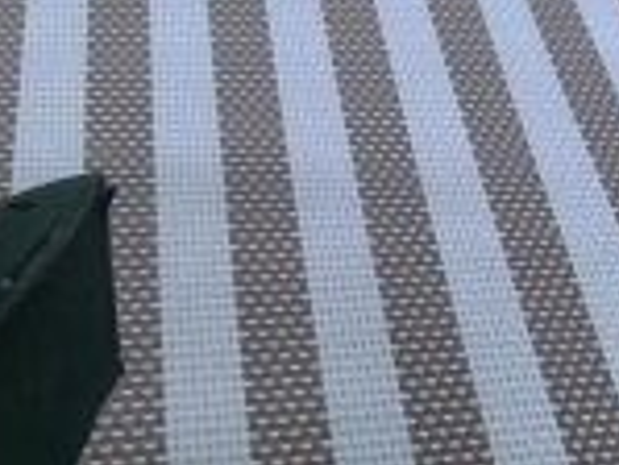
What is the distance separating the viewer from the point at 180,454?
0.408ft

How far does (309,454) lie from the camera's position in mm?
126

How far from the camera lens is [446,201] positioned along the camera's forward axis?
0.508 feet

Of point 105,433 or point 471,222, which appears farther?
point 471,222

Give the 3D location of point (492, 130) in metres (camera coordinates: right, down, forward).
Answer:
(0.034, -0.019, 0.166)

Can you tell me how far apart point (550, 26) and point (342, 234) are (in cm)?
7.3

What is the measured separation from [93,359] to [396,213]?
71mm

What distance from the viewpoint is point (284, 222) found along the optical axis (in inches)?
5.84

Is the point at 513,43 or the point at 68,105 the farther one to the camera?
the point at 513,43

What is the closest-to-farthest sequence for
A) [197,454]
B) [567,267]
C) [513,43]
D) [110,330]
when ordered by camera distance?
[110,330] → [197,454] → [567,267] → [513,43]

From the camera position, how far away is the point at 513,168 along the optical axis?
0.161 meters

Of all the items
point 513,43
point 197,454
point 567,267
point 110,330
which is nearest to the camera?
point 110,330

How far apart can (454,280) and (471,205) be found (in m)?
0.016

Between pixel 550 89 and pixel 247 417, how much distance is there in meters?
0.090

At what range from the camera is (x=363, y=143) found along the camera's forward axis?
160 mm

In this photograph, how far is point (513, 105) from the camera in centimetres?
17.0

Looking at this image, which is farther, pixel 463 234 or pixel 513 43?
pixel 513 43

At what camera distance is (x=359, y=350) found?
13.6cm

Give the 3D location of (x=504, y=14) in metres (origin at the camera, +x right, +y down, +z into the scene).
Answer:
(0.041, -0.046, 0.185)

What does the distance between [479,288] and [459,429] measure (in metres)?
0.025

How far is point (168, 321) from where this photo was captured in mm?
135

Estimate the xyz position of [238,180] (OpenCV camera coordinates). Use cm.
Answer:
(-1.2, -0.9, 15.2)

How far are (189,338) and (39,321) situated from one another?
0.055 m
